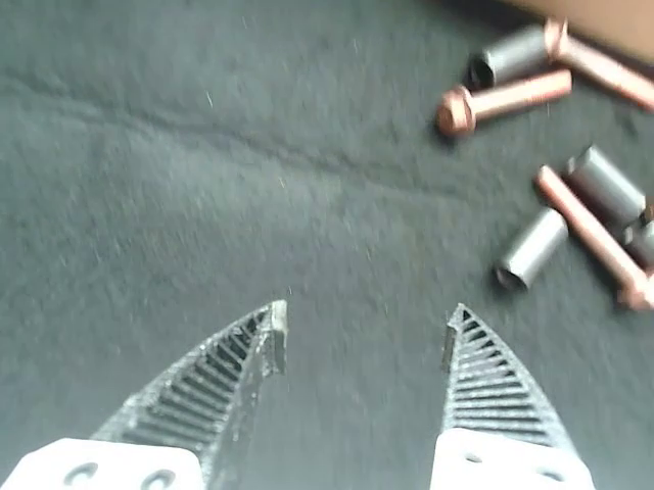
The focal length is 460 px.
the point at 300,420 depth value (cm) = 18.1
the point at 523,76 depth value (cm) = 22.3
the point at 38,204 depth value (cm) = 18.3
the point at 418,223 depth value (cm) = 20.4
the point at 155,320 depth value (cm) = 18.1
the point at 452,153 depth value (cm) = 21.3
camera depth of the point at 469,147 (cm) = 21.5
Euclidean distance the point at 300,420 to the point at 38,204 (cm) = 13.4
